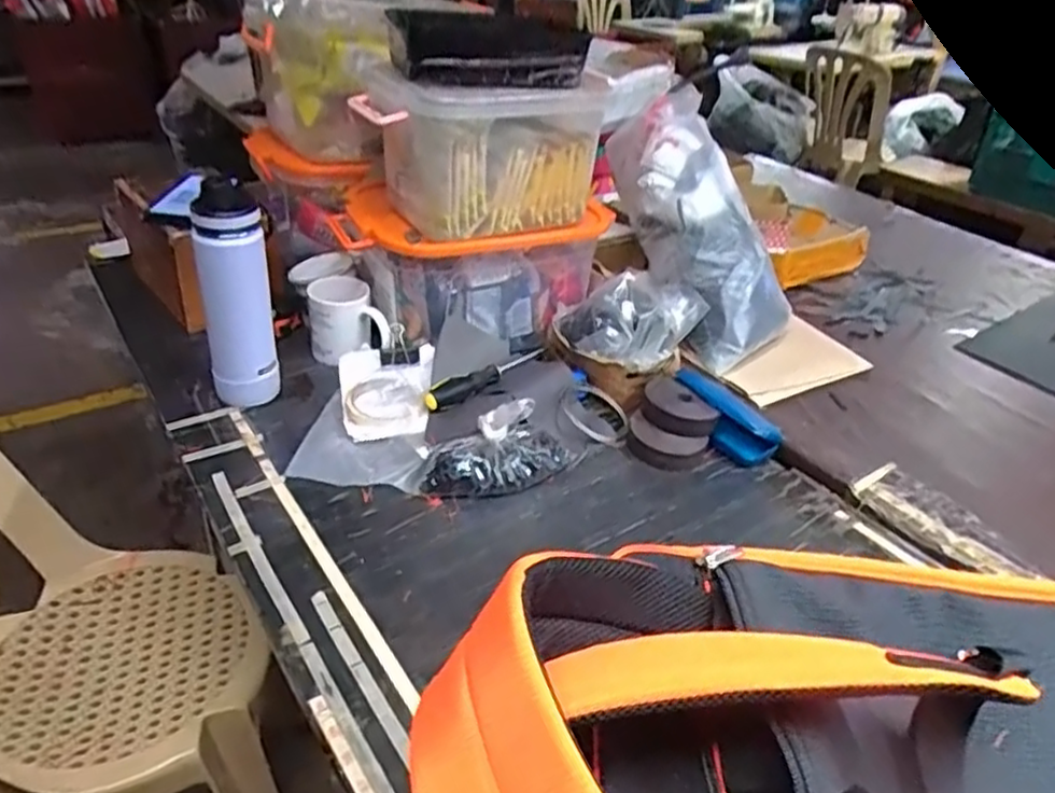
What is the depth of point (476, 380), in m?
0.944
